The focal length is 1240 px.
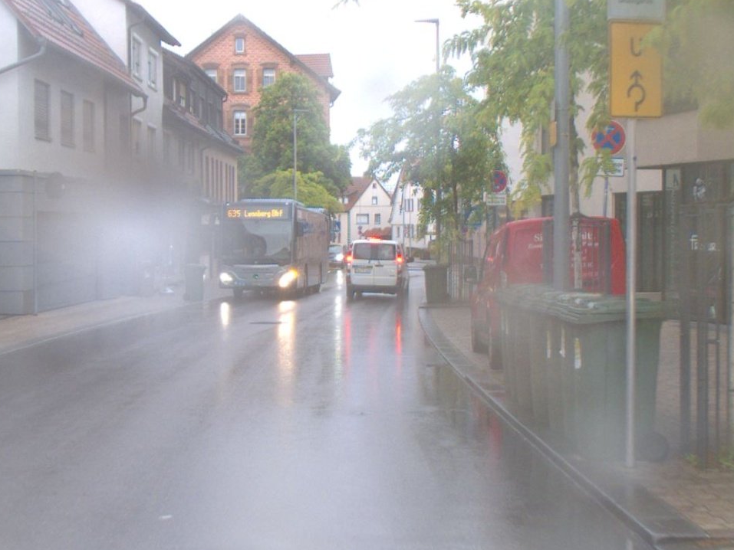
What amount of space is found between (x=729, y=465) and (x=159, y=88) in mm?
38110

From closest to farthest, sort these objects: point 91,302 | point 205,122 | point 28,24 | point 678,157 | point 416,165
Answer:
1. point 678,157
2. point 28,24
3. point 91,302
4. point 416,165
5. point 205,122

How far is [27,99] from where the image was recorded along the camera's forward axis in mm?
26278

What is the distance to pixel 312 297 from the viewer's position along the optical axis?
129 feet

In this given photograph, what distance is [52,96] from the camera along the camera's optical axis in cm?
2856

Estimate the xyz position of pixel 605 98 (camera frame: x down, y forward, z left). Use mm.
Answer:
(-1142, 8507, -1614)

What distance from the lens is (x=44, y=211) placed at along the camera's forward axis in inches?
1097

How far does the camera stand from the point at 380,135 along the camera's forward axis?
34.3 metres

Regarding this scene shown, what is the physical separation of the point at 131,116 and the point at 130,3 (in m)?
3.32

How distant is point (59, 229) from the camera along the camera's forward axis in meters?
29.4

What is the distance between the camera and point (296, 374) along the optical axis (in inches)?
604

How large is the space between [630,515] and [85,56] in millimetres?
24904

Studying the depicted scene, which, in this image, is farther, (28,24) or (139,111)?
(139,111)

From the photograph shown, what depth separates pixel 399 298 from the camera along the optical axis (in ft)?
129

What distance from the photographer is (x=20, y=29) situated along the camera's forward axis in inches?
1016

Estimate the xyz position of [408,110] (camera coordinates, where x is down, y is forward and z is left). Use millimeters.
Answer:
(-4431, 35061, -1166)

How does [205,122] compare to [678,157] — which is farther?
[205,122]

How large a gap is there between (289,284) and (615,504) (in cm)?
3129

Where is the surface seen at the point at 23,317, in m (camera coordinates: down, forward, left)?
(0.85, 25.46, 7.17)

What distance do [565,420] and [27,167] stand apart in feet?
63.0

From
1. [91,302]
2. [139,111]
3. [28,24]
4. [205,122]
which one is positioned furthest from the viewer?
[205,122]

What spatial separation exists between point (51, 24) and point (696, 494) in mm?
23919

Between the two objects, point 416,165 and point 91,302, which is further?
point 416,165
